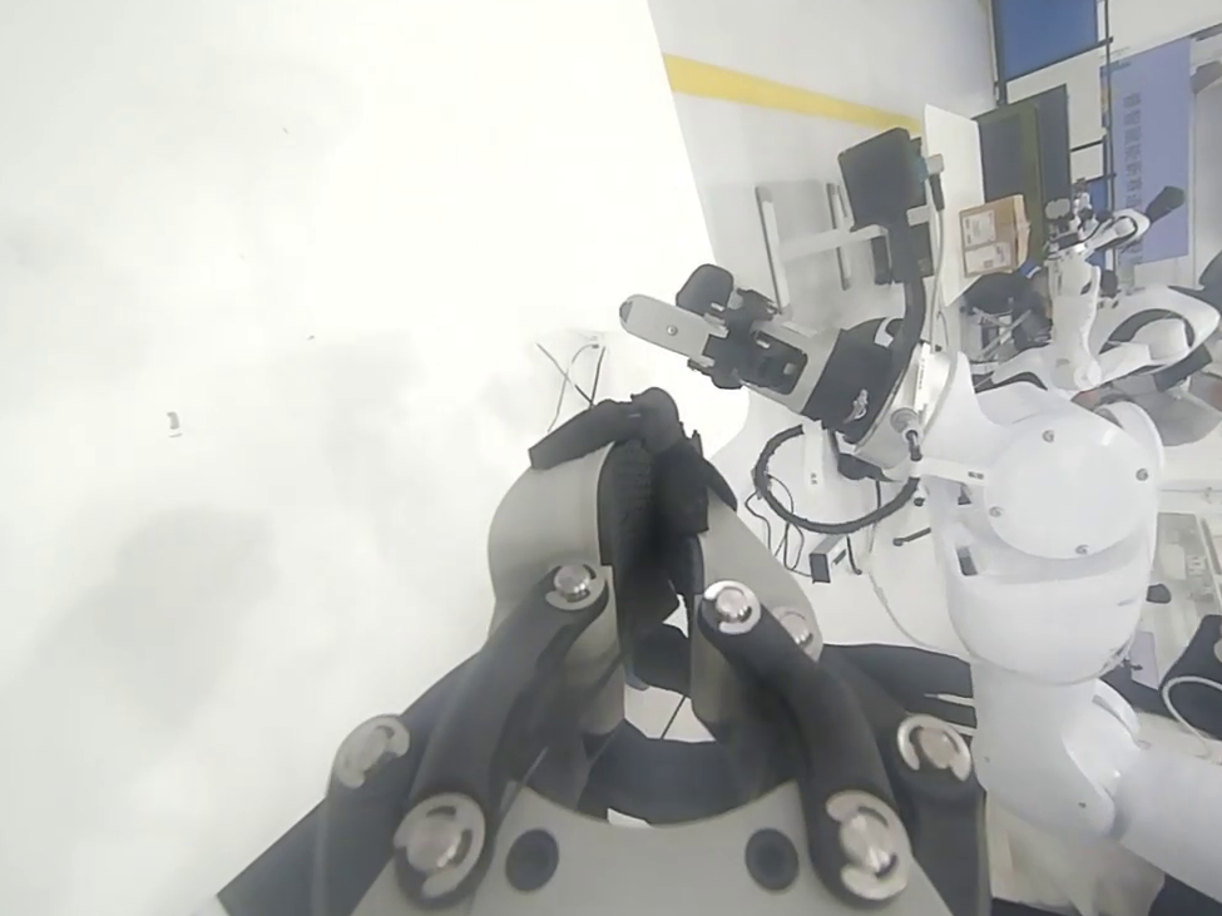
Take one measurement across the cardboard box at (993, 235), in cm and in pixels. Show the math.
Real size ≈ 23.5 cm
Endpoints: (985, 205), (1003, 270)
Size in the image = sqrt((1003 - 985)^2 + (270 - 205)^2) = 67 px
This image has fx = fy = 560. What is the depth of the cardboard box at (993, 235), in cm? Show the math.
Distance = focal length * real size / size in the image = 560 * 23.5 / 67 = 196.4 cm
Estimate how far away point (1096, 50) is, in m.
4.617
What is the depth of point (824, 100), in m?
2.607
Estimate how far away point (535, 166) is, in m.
0.438
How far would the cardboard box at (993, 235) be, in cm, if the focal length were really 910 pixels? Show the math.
Distance = focal length * real size / size in the image = 910 * 23.5 / 67 = 319.2 cm
